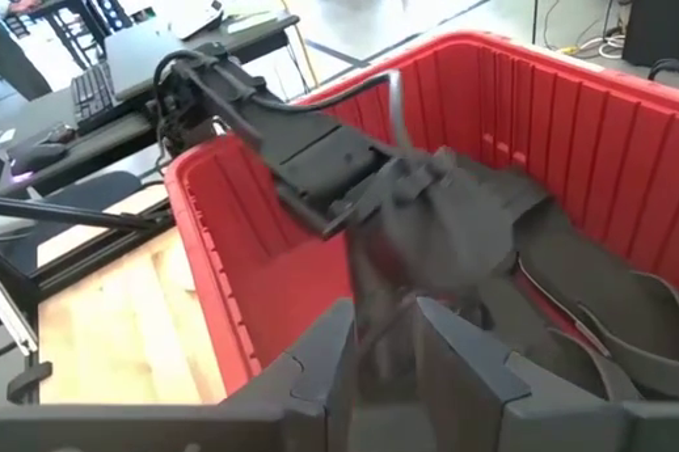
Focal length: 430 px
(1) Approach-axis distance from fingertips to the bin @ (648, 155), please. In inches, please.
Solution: 11.2 in.
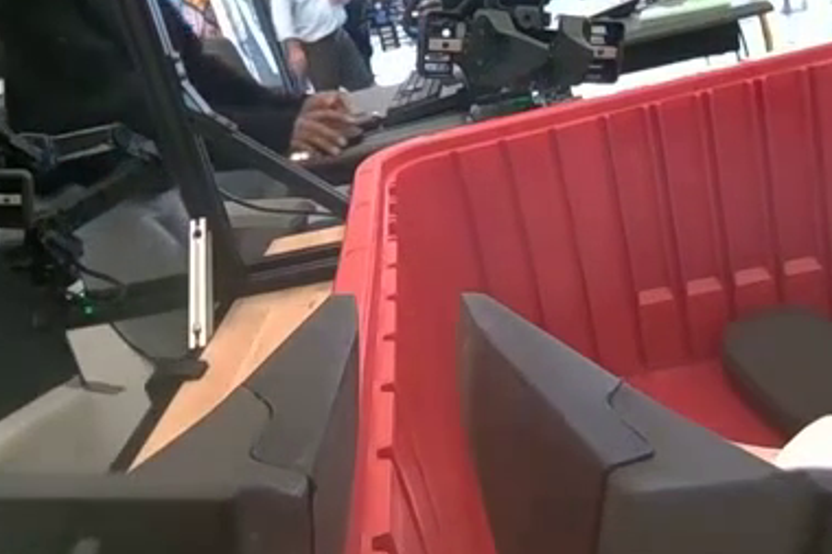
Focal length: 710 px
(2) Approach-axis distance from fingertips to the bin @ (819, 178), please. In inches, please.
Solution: 12.6 in.
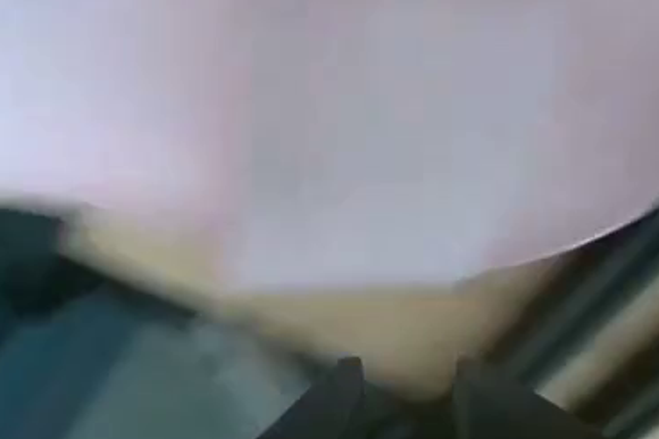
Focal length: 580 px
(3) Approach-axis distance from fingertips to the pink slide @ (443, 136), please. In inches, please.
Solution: 2.2 in.
